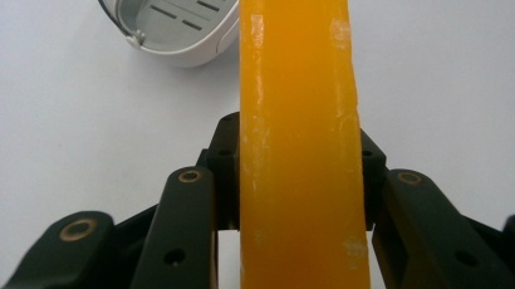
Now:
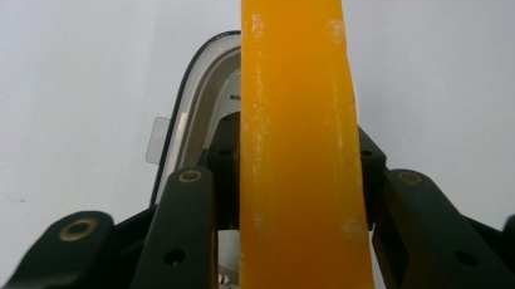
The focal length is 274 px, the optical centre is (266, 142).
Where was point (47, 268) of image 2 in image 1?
on the gripper
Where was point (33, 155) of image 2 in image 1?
out of view
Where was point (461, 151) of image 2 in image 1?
[378, 55]
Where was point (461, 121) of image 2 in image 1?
[387, 32]
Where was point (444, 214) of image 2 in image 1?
on the gripper
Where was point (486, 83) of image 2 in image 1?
[418, 12]
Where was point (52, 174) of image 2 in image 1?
out of view
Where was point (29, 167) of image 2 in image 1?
out of view
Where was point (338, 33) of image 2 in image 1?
moved
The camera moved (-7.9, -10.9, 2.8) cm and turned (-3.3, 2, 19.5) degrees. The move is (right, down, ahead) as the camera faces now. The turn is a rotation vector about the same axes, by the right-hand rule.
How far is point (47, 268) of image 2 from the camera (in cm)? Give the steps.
In image 1: it moves with the camera, so can't triangulate
Depth by eye ≈ 5.0 cm
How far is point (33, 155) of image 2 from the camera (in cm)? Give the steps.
In image 1: out of view, so can't triangulate
Depth by eye ≈ 18.0 cm
